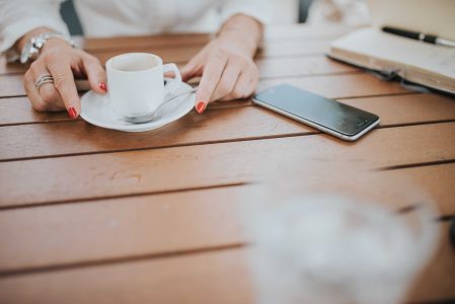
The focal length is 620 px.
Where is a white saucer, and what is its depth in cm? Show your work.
Pixel: (116, 122)
Edge pixels: (81, 115), (194, 105)
Apparent span = √((194 − 81)² + (115 − 105)²) = 113 px
Actual span ≈ 11.3 cm
Depth = focal length × actual span / apparent span = 620 × 11.3 / 113 = 62.0 cm
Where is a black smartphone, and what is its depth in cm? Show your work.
Pixel: (317, 111)
Edge pixels: (257, 93), (372, 128)
Apparent span = √((372 − 257)² + (128 − 93)²) = 120 px
Actual span ≈ 12.2 cm
Depth = focal length × actual span / apparent span = 620 × 12.2 / 120 = 63.0 cm
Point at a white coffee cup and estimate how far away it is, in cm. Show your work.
Pixel: (139, 83)
Edge pixels: (108, 89), (179, 74)
Apparent span = √((179 − 108)² + (89 − 74)²) = 73 px
Actual span ≈ 7.0 cm
Depth = focal length × actual span / apparent span = 620 × 7.0 / 73 = 59.5 cm
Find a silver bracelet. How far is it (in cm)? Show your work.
Pixel: (40, 44)
Edge pixels: (20, 54), (64, 34)
Apparent span = √((64 − 20)² + (54 − 34)²) = 48 px
Actual span ≈ 5.5 cm
Depth = focal length × actual span / apparent span = 620 × 5.5 / 48 = 71.0 cm
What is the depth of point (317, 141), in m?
0.59
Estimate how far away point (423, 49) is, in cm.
72.5
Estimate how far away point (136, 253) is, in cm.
48.4
